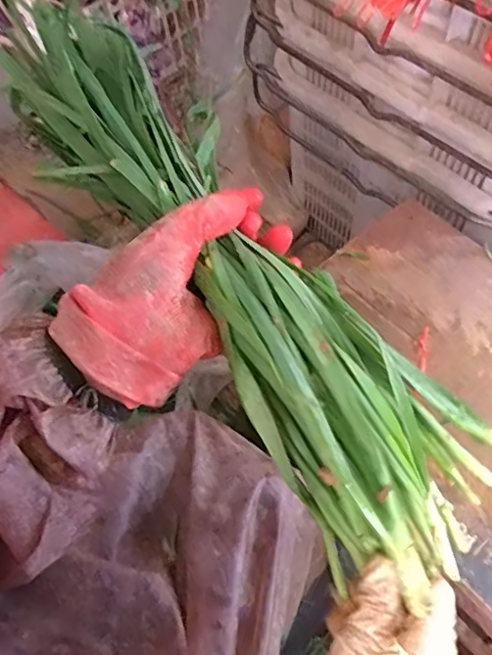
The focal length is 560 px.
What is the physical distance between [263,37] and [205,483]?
771 millimetres

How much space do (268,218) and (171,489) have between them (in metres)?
0.65

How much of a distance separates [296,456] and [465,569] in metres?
0.28

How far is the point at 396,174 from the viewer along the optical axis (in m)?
0.81

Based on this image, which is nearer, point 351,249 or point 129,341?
point 129,341

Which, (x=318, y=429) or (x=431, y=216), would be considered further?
(x=431, y=216)

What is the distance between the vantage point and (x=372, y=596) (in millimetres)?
294

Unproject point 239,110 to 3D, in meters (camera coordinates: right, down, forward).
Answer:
(-0.010, -0.371, 0.985)

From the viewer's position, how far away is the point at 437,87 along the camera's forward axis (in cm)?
67.3

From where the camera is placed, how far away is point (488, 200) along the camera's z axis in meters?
0.72

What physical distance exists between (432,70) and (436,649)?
0.58m

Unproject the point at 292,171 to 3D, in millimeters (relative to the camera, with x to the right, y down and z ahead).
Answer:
(87, -287, 1055)

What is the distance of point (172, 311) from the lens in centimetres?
29.9

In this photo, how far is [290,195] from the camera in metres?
1.06

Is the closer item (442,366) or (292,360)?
(292,360)

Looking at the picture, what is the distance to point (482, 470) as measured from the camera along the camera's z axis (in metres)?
0.35

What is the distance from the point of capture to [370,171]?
0.86 m

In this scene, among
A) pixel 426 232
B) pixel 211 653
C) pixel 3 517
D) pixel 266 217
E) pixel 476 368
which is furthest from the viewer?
pixel 266 217

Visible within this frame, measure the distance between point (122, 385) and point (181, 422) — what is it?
0.28 m

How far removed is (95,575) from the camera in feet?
1.36

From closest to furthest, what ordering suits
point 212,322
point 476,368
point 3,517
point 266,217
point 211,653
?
point 3,517
point 212,322
point 211,653
point 476,368
point 266,217

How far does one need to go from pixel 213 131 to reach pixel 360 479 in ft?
0.81

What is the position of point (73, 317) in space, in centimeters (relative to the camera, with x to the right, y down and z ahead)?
(-8.9, -0.5, 29.5)
